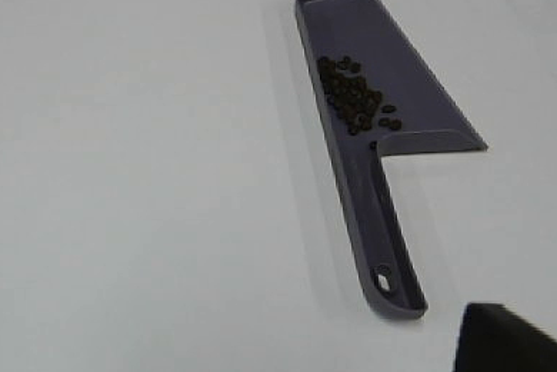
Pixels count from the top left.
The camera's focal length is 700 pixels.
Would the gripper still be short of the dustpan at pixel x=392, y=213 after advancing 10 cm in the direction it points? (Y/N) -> Y
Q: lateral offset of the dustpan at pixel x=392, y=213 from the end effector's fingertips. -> right: 11.2 cm
